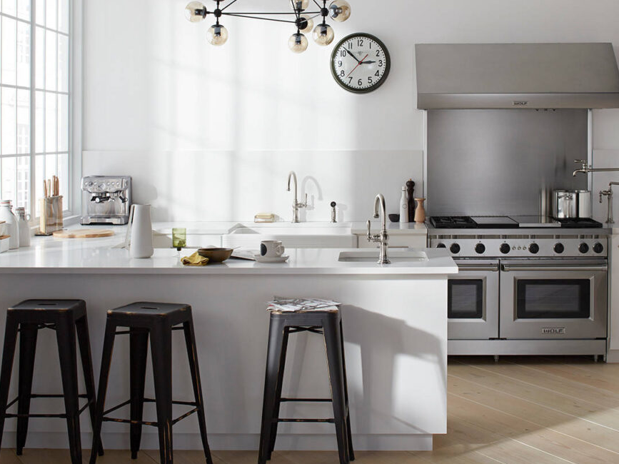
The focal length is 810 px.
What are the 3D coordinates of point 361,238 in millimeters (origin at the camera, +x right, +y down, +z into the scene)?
(349, 45, 5479)

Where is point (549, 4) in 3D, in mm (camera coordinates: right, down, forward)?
(1715, -1629, 5882)

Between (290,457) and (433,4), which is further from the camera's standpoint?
(433,4)

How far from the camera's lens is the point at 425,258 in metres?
4.04

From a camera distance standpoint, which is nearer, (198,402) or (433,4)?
(198,402)

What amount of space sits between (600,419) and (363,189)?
7.79ft

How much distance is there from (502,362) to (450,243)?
0.87 m

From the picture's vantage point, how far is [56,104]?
18.6 ft

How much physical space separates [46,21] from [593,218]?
4100mm

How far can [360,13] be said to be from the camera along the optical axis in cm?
589

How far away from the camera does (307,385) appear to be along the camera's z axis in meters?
3.78

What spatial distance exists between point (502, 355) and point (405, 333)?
6.55 ft

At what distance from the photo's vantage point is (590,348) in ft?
18.0

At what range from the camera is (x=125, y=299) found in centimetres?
377

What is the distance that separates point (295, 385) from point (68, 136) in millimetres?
3087

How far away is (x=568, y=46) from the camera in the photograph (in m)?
5.66

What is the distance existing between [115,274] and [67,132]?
250 cm

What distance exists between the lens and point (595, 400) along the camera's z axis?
15.4 ft

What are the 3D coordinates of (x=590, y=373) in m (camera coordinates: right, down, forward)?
(1.77, 0.90, 5.26)

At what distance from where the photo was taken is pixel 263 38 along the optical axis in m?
5.95

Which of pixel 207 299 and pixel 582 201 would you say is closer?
pixel 207 299
